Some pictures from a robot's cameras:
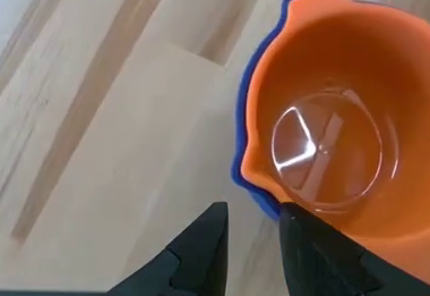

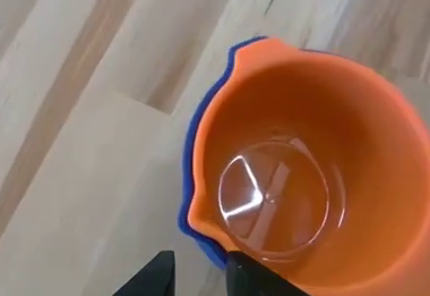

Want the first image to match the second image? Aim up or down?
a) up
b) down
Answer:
a)
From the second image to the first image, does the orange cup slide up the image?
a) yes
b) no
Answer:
a)
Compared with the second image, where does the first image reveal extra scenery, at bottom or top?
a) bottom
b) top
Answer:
a)
